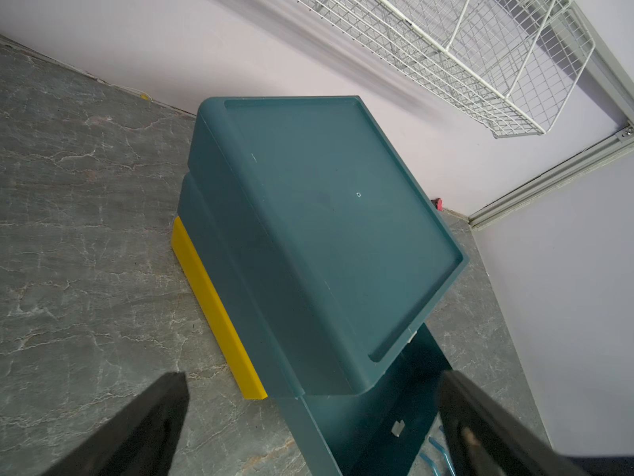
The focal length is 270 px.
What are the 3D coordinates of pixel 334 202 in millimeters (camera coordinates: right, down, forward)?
(13, -25, 206)

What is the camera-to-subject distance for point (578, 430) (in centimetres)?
58.9

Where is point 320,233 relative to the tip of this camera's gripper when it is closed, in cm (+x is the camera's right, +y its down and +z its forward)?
(0.6, -5.3, 8.9)

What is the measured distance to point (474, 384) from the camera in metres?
0.09

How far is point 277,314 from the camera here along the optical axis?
0.626 ft

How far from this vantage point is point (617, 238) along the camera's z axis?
2.010ft

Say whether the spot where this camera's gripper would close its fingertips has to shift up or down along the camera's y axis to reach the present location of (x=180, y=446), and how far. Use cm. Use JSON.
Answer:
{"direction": "down", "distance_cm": 14.9}

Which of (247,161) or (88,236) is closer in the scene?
(247,161)

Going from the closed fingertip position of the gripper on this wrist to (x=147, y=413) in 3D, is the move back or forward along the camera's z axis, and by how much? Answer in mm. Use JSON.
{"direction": "back", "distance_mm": 21}

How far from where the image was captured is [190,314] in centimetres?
32.3

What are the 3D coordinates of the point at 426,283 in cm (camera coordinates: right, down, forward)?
(8.9, 3.5, 22.2)

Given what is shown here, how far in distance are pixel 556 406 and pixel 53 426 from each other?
0.89m

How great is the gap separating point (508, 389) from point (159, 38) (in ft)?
2.89

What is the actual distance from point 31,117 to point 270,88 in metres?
0.32

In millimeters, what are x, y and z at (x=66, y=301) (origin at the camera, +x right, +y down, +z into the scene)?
(-259, 61, 267)

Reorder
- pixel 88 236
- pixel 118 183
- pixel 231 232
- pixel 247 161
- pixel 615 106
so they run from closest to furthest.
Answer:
pixel 247 161
pixel 231 232
pixel 88 236
pixel 118 183
pixel 615 106

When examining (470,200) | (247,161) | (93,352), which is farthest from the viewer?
(470,200)

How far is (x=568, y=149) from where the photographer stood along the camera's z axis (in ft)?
2.17

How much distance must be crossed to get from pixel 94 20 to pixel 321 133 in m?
0.37

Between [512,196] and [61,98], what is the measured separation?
3.323 ft

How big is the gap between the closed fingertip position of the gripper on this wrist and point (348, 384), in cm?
7.0

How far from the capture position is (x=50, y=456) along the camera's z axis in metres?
0.22

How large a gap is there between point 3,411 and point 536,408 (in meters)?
0.88

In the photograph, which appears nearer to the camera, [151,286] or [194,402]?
[194,402]

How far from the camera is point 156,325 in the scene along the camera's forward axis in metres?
0.30

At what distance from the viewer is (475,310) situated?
0.65m
